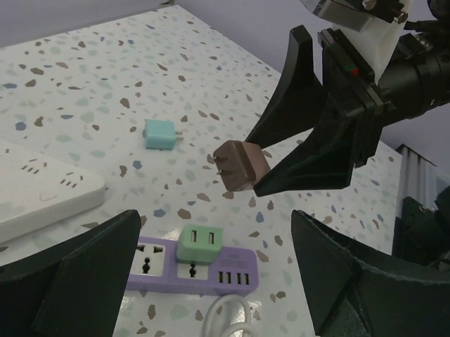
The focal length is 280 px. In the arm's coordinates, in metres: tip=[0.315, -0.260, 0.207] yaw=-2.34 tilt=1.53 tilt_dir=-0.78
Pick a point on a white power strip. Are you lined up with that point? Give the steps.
White power strip: pixel (44, 191)
Spot straight below the gripper: (163, 304)
Error right in the picture ≈ -0.142 m
Error up in the picture ≈ 0.088 m
Picture right, in the arm's axes = (cos(yaw), sin(yaw)) = (cos(-2.34), sin(-2.34)) = (-0.696, -0.718)
Picture up, in the arm's axes = (-sin(yaw), cos(yaw)) = (0.718, -0.696)
Move = error right · picture right + error up · picture up = -0.142 · (-0.696, -0.718) + 0.088 · (0.718, -0.696) = (0.162, 0.041) m
Target = tip + move = (0.315, -0.260) + (0.162, 0.041) = (0.477, -0.219) m
Length of the move = √(0.162² + 0.041²) = 0.167 m
Lined up (within 0.02 m)? 0.167 ≥ 0.02, so no
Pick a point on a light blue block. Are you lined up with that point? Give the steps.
Light blue block: pixel (159, 131)
Spot straight below the gripper: (163, 304)
Error right in the picture ≈ -0.043 m
Error up in the picture ≈ 0.226 m
Picture right, in the arm's axes = (cos(yaw), sin(yaw)) = (cos(-2.34), sin(-2.34)) = (-0.696, -0.718)
Picture up, in the arm's axes = (-sin(yaw), cos(yaw)) = (0.718, -0.696)
Move = error right · picture right + error up · picture up = -0.043 · (-0.696, -0.718) + 0.226 · (0.718, -0.696) = (0.192, -0.126) m
Target = tip + move = (0.315, -0.260) + (0.192, -0.126) = (0.507, -0.386) m
Length of the move = √(0.192² + (-0.126)²) = 0.230 m
Lined up (within 0.02 m)? 0.230 ≥ 0.02, so no
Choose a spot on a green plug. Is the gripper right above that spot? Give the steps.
Green plug: pixel (199, 246)
Spot straight below the gripper: (163, 304)
Error right in the picture ≈ 0.019 m
Error up in the picture ≈ 0.038 m
Picture right, in the arm's axes = (cos(yaw), sin(yaw)) = (cos(-2.34), sin(-2.34)) = (-0.696, -0.718)
Picture up, in the arm's axes = (-sin(yaw), cos(yaw)) = (0.718, -0.696)
Move = error right · picture right + error up · picture up = 0.019 · (-0.696, -0.718) + 0.038 · (0.718, -0.696) = (0.014, -0.040) m
Target = tip + move = (0.315, -0.260) + (0.014, -0.040) = (0.329, -0.300) m
Length of the move = √(0.014² + (-0.040)²) = 0.042 m
Lined up (within 0.02 m)? 0.042 ≥ 0.02, so no
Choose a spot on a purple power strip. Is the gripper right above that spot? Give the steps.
Purple power strip: pixel (235, 266)
Spot straight below the gripper: (163, 304)
Error right in the picture ≈ 0.073 m
Error up in the picture ≈ 0.040 m
Picture right, in the arm's axes = (cos(yaw), sin(yaw)) = (cos(-2.34), sin(-2.34)) = (-0.696, -0.718)
Picture up, in the arm's axes = (-sin(yaw), cos(yaw)) = (0.718, -0.696)
Move = error right · picture right + error up · picture up = 0.073 · (-0.696, -0.718) + 0.040 · (0.718, -0.696) = (-0.022, -0.080) m
Target = tip + move = (0.315, -0.260) + (-0.022, -0.080) = (0.293, -0.340) m
Length of the move = √((-0.022)² + (-0.080)²) = 0.083 m
Lined up (within 0.02 m)? 0.083 ≥ 0.02, so no
